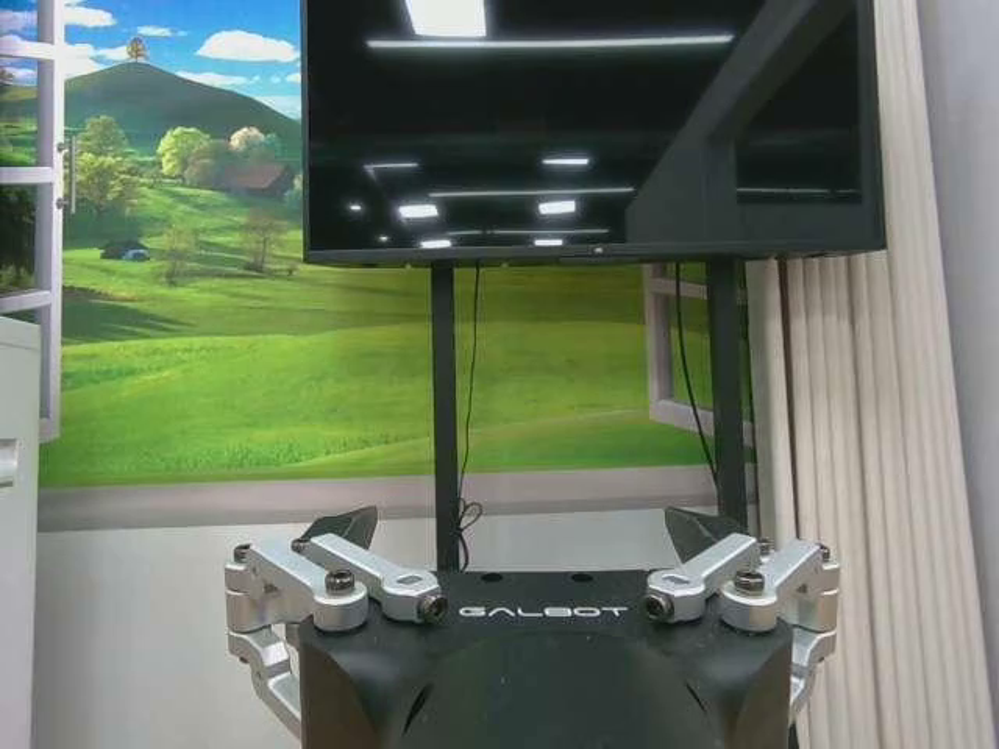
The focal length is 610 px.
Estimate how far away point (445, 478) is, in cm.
108.9
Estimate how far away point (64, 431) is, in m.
1.181
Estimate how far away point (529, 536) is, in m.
1.220
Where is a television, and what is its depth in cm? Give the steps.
Pixel: (586, 124)
Edge pixels: (305, 131), (876, 131)
Apparent size = 876 − 305 = 571 px
Physical size ≈ 95.7 cm
Depth = focal length × physical size ÷ apparent size = 610 × 95.7 ÷ 571 = 102.2 cm
